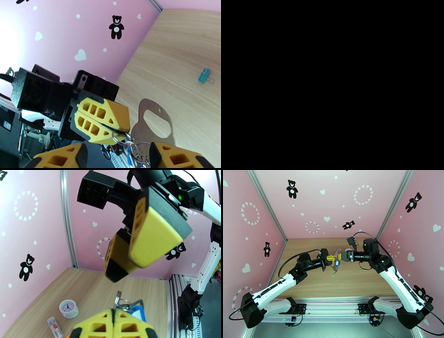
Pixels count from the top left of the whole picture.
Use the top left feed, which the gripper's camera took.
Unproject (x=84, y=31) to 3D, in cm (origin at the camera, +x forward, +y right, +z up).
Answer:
(70.4, -14.4, 28.8)

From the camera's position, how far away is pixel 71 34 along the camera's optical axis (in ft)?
2.235

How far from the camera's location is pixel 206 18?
44.2 centimetres

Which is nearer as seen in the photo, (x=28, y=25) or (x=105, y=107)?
(x=105, y=107)

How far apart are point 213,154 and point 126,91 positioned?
51.1cm

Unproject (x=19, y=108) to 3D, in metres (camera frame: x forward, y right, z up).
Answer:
(0.117, -0.097, -0.026)

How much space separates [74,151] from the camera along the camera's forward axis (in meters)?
0.076

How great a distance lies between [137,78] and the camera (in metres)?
0.662

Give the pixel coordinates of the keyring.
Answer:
(129, 143)

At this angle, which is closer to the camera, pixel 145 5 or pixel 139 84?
pixel 139 84

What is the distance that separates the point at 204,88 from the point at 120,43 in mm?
572

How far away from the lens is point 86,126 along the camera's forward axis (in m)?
0.147

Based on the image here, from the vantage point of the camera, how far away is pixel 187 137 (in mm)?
351

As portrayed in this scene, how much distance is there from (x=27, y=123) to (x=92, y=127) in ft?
1.396

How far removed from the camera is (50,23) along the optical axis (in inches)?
24.20

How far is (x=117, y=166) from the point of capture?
512 mm

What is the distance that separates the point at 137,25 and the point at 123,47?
0.177 m

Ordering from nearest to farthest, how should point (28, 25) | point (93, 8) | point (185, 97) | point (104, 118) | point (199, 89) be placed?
point (104, 118) < point (199, 89) < point (185, 97) < point (28, 25) < point (93, 8)
